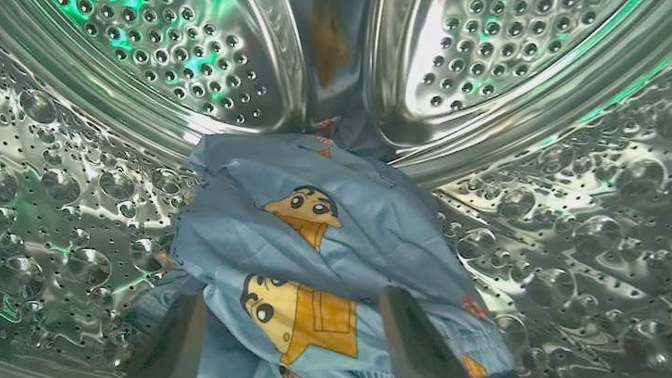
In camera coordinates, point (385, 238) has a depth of 21.4 cm.
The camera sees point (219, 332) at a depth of 18.0 cm.
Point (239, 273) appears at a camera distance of 17.6 cm.
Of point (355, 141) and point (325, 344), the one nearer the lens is point (325, 344).
